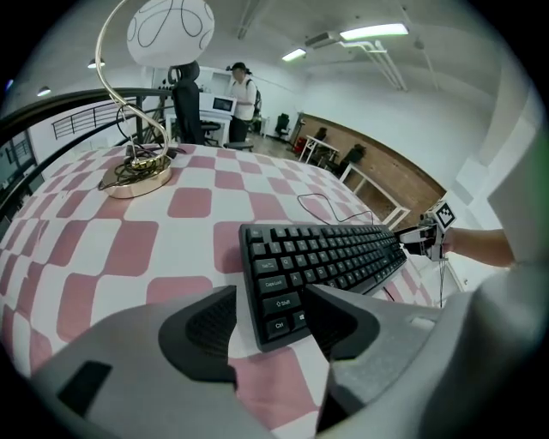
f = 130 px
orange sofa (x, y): Not in view
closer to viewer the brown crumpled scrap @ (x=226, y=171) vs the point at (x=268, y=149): No brown crumpled scrap visible
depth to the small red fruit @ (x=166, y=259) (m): No small red fruit visible
